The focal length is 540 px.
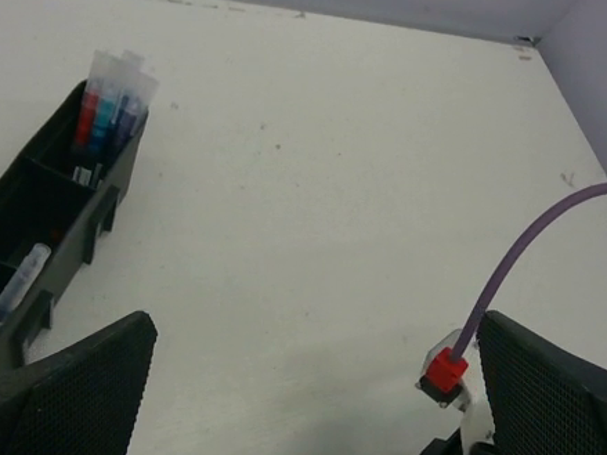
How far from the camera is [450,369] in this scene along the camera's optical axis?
0.320 metres

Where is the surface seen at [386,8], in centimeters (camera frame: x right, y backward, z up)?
(11.8, -76.8, 30.7)

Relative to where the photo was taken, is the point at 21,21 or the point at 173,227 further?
the point at 21,21

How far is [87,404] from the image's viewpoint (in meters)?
0.108

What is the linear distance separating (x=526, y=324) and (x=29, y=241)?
487 millimetres

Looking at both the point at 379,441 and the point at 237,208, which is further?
the point at 237,208

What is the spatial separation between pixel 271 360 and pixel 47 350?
0.549 feet

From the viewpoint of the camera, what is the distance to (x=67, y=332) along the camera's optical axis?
40.0cm

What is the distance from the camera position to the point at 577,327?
0.606m

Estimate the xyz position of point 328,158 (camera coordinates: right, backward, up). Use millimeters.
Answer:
(27, -584, 74)

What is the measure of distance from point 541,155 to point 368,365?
0.446 meters

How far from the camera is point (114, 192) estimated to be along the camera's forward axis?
389 mm

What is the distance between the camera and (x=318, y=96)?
0.625 m

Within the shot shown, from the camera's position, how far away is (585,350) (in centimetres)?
59.3

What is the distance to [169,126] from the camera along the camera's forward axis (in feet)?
1.721

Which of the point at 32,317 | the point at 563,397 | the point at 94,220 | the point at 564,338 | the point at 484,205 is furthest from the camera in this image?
the point at 484,205

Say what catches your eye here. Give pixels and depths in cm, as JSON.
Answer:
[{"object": "red connector", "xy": [445, 371], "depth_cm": 32.1}]

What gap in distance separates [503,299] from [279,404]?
11.53 inches
